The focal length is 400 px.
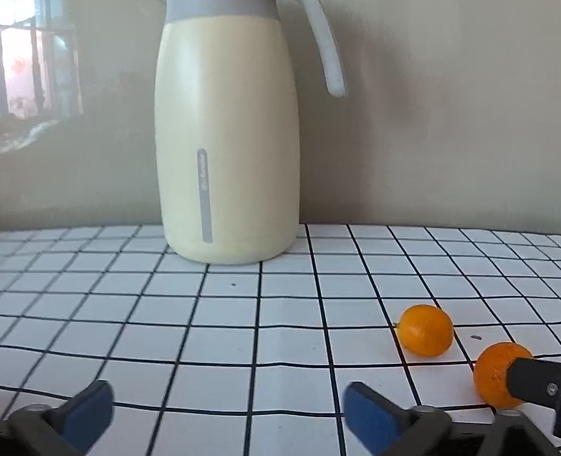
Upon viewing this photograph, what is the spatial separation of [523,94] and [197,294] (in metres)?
0.464

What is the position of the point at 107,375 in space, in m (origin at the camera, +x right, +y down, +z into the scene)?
(-0.102, 0.086, 0.210)

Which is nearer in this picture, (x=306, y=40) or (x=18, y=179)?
(x=306, y=40)

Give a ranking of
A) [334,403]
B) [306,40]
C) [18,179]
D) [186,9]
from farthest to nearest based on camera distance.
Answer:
[18,179], [306,40], [186,9], [334,403]

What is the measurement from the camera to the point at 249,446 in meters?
0.169

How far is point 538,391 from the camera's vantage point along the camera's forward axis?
0.453 ft

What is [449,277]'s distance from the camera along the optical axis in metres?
0.337

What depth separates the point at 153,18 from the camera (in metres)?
0.400

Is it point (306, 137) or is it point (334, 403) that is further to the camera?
point (306, 137)

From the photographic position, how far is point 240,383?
212 millimetres

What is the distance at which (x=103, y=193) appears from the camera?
465 millimetres

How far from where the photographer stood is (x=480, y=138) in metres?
0.447

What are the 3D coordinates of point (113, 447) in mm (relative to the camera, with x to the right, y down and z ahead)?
(-80, 106, 160)

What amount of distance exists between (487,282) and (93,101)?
46.8 centimetres

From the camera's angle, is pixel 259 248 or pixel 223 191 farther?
pixel 259 248

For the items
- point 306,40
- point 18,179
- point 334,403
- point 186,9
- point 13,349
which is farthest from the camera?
point 18,179

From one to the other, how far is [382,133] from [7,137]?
1.568ft

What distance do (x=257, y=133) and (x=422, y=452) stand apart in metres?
0.280

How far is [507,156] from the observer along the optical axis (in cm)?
45.3

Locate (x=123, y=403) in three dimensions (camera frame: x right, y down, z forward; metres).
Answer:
(-0.084, 0.094, 0.189)

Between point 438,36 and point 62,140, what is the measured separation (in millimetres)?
473

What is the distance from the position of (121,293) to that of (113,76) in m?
0.275

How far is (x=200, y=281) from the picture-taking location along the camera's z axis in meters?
0.322
